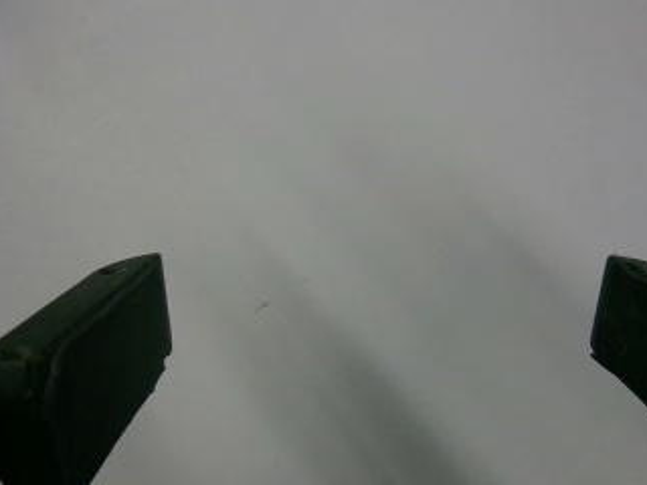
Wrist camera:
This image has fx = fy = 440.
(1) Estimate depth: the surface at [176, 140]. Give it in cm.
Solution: I'd estimate 20.6 centimetres.
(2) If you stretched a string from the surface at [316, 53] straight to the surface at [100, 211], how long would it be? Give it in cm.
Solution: 12.6 centimetres
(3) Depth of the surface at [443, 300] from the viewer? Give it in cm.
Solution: Approximately 17.0 centimetres.
